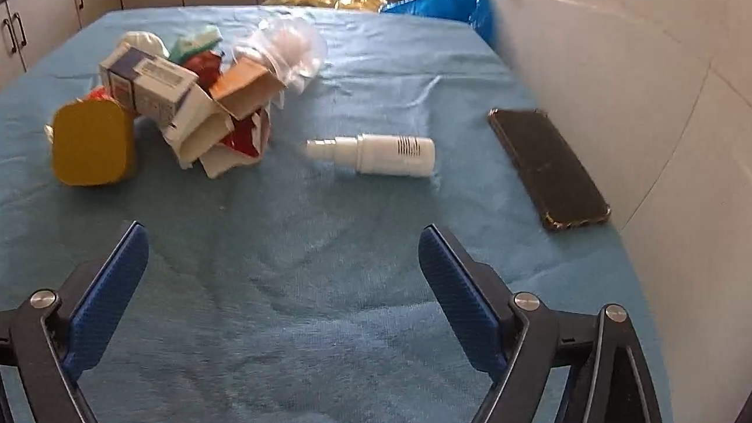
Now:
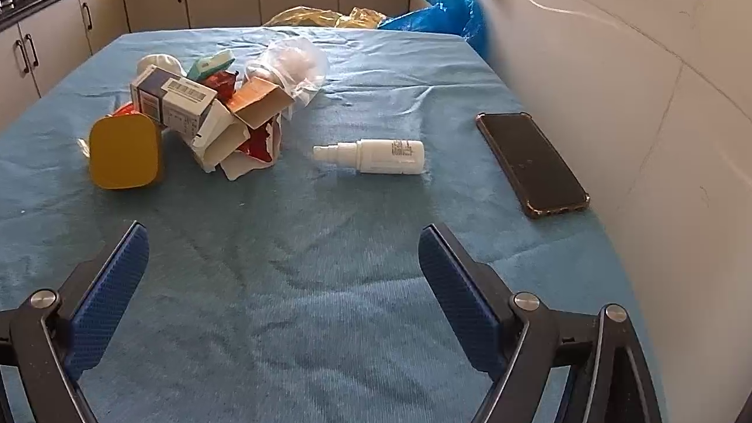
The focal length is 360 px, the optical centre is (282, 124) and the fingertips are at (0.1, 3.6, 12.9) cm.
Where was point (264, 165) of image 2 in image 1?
[249, 161]
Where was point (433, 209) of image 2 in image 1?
[443, 218]
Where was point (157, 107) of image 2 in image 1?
[130, 92]
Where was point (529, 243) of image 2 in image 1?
[549, 261]
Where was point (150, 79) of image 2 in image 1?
[123, 59]
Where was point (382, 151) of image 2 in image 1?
[386, 149]
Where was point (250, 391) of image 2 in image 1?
out of view
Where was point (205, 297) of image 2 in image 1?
[174, 320]
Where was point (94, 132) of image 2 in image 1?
[58, 119]
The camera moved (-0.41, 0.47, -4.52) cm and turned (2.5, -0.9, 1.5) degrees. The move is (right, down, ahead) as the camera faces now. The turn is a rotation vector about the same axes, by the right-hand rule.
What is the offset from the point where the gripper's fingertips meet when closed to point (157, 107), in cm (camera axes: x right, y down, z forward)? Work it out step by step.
In image 1: (130, 92)
Lens distortion: too large to triangulate
Estimated depth ≈ 31.6 cm
Right of the camera ≈ -11.4 cm
Down from the camera ≈ -1.6 cm
Offset = (right, down, depth) − fingertips = (-11.4, -1.6, 31.6) − (0.1, 3.6, 12.9) = (-11.5, -5.2, 18.7) cm
Would the fingertips close on that exact spot? no
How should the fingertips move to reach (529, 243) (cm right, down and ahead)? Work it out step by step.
In image 1: (549, 261)
Lens distortion: too large to triangulate
Estimated depth ≈ 22.8 cm
Right of the camera ≈ 20.0 cm
Down from the camera ≈ 9.6 cm
Offset = (right, down, depth) − fingertips = (20.0, 9.6, 22.8) − (0.1, 3.6, 12.9) = (19.9, 6.0, 9.9) cm
Would the fingertips close on that exact spot? no
